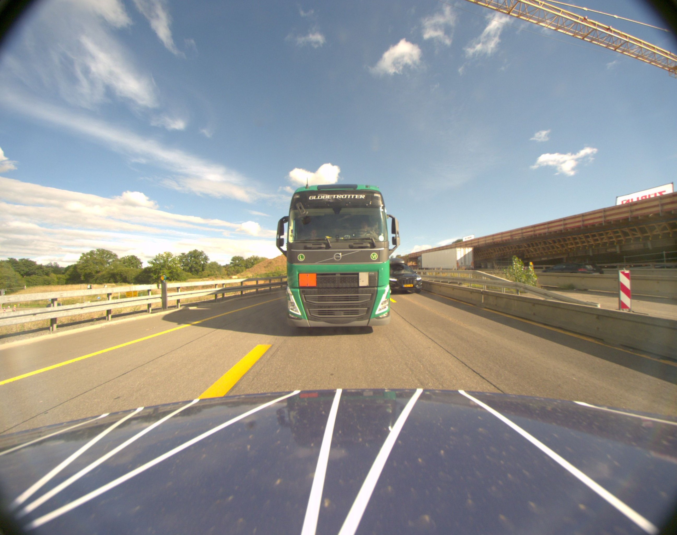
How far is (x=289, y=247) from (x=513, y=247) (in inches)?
1693

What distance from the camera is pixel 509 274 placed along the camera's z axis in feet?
40.9

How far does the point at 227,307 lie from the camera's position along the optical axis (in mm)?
11296

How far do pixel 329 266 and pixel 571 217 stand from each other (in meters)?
30.3

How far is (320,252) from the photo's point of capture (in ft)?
17.0

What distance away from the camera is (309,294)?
16.9 feet

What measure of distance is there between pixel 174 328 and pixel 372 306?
619 cm

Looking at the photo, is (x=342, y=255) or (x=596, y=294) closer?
(x=342, y=255)

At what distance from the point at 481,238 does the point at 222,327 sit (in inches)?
1631

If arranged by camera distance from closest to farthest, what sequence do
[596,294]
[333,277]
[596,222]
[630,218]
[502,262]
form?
[333,277], [596,294], [630,218], [596,222], [502,262]

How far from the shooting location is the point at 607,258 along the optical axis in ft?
83.7

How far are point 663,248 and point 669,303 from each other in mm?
20423

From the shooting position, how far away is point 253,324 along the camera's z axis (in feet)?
24.7

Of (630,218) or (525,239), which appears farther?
(525,239)

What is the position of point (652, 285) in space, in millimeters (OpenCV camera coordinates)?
(13686, 680, 10396)

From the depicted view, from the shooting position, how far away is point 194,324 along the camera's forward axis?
25.6 ft

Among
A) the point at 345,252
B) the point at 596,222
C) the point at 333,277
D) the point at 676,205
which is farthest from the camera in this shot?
the point at 596,222

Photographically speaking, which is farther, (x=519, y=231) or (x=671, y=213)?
(x=519, y=231)

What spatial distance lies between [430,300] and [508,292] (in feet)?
13.3

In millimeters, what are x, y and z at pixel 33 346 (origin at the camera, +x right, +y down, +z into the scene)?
(-7349, 1839, 5710)

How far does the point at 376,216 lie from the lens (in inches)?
220

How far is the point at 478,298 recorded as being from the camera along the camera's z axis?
8498 millimetres

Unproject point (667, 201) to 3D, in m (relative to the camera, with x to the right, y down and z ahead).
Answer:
(23.53, -4.89, 17.07)
